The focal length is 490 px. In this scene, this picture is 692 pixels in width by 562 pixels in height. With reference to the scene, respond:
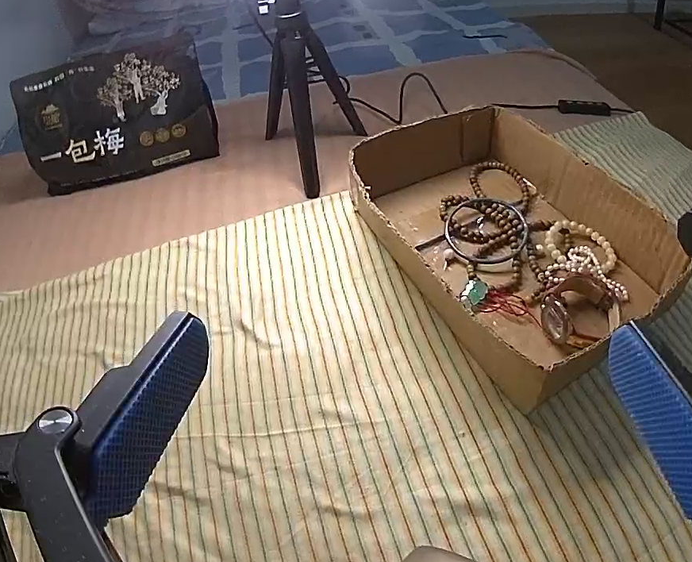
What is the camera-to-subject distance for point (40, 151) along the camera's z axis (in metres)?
0.479

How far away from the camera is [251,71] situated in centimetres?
73.9

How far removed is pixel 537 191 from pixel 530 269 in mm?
100

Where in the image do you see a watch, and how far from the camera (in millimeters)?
(562,316), 308 millimeters

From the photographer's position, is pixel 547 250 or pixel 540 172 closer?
pixel 547 250

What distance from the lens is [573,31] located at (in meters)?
1.573

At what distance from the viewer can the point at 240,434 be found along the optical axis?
1.025 feet

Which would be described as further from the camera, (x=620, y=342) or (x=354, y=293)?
(x=354, y=293)

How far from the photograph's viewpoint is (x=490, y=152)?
0.475 m

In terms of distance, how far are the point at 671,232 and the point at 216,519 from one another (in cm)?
37.1

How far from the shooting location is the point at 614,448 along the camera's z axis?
26.9cm

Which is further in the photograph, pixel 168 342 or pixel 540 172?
pixel 540 172

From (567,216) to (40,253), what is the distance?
20.90 inches

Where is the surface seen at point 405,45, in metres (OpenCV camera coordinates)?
(0.097, -0.395, 0.754)

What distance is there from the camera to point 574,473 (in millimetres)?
264

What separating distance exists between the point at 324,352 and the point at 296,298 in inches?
2.42

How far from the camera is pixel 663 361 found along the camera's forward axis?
0.087 meters

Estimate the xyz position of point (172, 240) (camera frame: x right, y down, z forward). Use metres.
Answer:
(-0.168, -0.034, 0.453)
